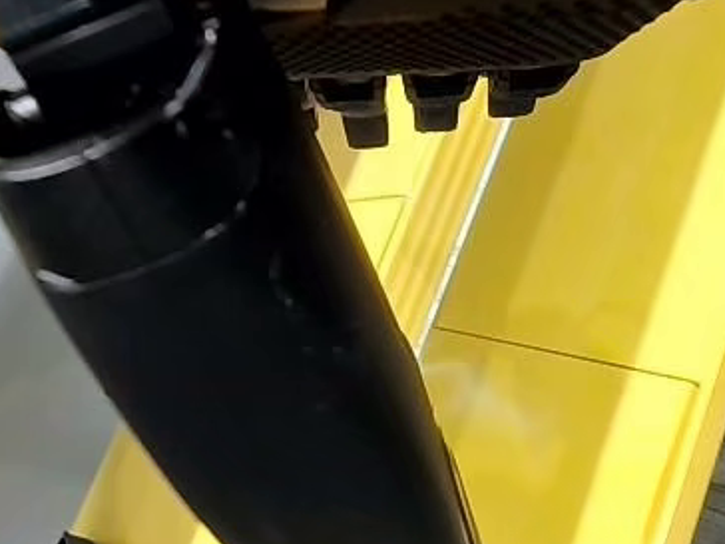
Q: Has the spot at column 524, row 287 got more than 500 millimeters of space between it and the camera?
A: Yes
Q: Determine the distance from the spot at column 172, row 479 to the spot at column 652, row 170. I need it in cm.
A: 66.5 centimeters
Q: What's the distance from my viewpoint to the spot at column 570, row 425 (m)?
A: 0.577 meters
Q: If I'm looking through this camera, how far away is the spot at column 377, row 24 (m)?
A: 0.062 meters
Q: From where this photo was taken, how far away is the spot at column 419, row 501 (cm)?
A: 7.4 centimeters
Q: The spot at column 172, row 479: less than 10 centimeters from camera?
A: Yes
